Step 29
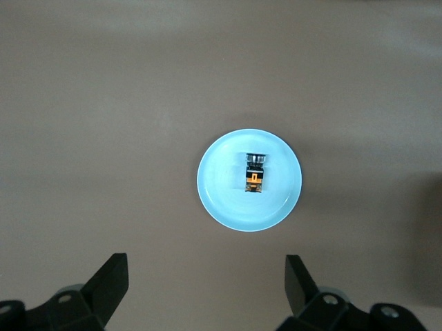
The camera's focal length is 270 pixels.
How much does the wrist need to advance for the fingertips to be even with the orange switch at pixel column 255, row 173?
Around 298 millimetres forward.
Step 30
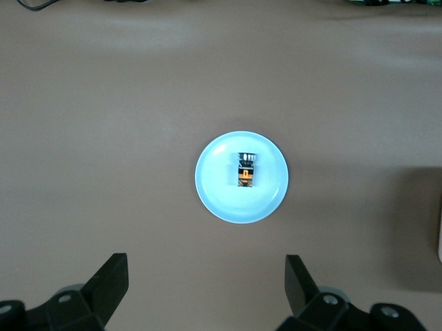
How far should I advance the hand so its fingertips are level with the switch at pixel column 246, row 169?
Roughly 358 millimetres ahead of the tips.
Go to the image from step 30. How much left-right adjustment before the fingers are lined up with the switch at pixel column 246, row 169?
Roughly 54 millimetres right for the switch at pixel column 246, row 169.
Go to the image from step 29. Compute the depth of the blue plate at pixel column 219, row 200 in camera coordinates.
496 millimetres from the camera.
